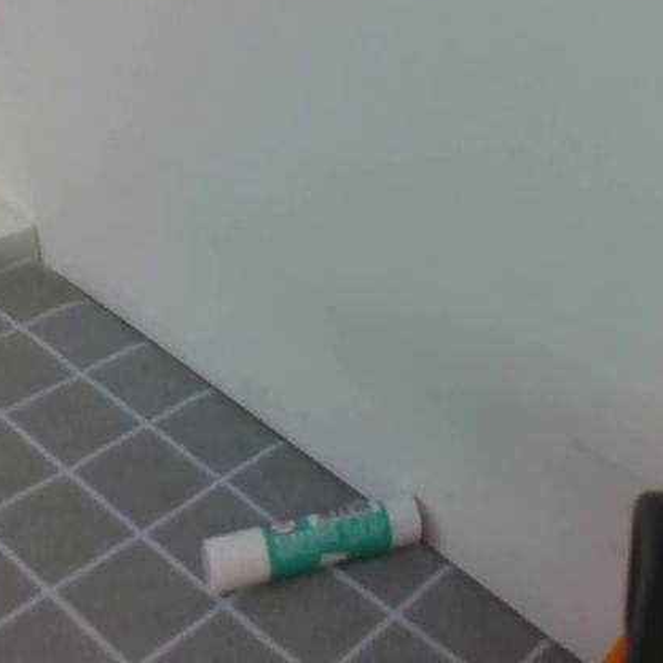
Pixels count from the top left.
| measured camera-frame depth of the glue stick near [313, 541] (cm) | 36 |
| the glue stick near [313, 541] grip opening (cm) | 2 |
